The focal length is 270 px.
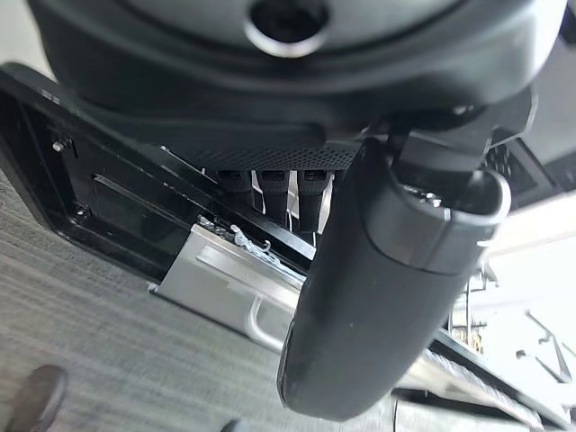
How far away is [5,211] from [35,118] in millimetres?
620

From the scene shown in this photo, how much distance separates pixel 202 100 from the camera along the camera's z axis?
0.050 m

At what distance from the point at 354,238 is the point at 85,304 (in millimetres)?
692

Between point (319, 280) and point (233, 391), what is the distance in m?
0.729

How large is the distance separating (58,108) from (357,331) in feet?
0.468

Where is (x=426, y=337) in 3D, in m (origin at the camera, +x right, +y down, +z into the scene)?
(0.029, 0.025, 0.063)

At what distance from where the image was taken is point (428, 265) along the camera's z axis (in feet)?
0.174

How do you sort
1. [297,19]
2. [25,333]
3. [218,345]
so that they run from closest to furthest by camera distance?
[297,19] < [25,333] < [218,345]

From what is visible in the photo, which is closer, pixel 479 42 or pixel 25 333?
pixel 479 42

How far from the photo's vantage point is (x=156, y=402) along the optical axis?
0.575m

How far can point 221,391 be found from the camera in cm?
64.8

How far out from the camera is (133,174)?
12.8cm

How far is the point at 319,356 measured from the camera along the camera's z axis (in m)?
0.074

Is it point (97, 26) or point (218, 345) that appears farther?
point (218, 345)

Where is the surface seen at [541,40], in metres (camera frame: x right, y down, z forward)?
(0.038, -0.030, 0.043)

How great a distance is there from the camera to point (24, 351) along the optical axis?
494 mm

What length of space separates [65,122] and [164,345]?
24.25 inches

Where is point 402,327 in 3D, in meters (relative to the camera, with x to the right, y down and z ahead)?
(0.023, 0.023, 0.061)

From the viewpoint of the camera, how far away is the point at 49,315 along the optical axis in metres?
0.523

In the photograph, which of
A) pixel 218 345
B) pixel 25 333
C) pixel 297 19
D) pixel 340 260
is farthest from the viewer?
pixel 218 345

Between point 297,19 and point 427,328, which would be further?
point 427,328

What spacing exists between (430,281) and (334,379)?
1.65 inches

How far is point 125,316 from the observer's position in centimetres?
58.7
